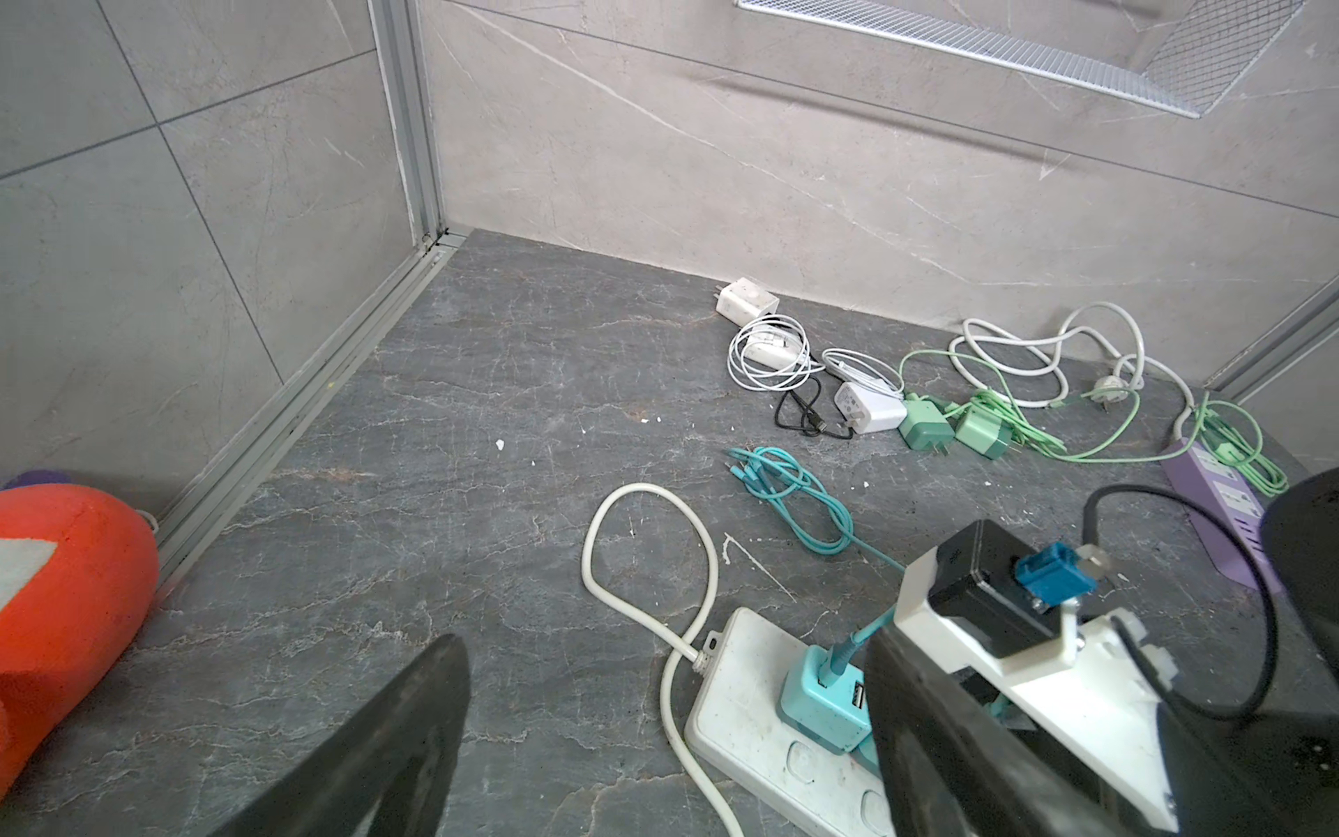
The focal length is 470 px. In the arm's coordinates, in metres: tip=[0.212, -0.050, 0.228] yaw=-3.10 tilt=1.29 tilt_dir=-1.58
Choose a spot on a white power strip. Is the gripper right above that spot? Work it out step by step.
White power strip: at (811, 782)
Going straight down, the gripper lands at: (593, 835)
Error right in the image ~ 0.112 m
Error up in the image ~ 0.017 m
Image right, in the arm's axes = (cos(yaw), sin(yaw)) = (cos(-3.10), sin(-3.10)) = (-0.999, -0.042)
Image up, in the arm's axes = (-sin(yaw), cos(yaw)) = (0.042, -0.999)
Move = error right * image right + error up * image up = 0.112 * (-0.999, -0.042) + 0.017 * (0.042, -0.999) = (-0.111, -0.022) m
New position = tip + move = (0.212, -0.050) + (-0.111, -0.022) = (0.101, -0.072) m
Distance to move = sqrt((-0.111)**2 + (-0.022)**2) = 0.113 m
Lined up (within 0.02 m)? 0.113 >= 0.02, so no
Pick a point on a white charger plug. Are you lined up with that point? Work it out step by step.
White charger plug: at (876, 411)
Going straight down, the gripper lands at: (593, 835)
Error right in the image ~ 0.247 m
Error up in the image ~ 0.299 m
Image right, in the arm's axes = (cos(yaw), sin(yaw)) = (cos(-3.10), sin(-3.10)) = (-0.999, -0.042)
Image up, in the arm's axes = (-sin(yaw), cos(yaw)) = (0.042, -0.999)
Move = error right * image right + error up * image up = 0.247 * (-0.999, -0.042) + 0.299 * (0.042, -0.999) = (-0.234, -0.309) m
New position = tip + move = (0.212, -0.050) + (-0.234, -0.309) = (-0.022, -0.359) m
Distance to move = sqrt((-0.234)**2 + (-0.309)**2) = 0.388 m
Lined up (within 0.02 m)? 0.388 >= 0.02, so no
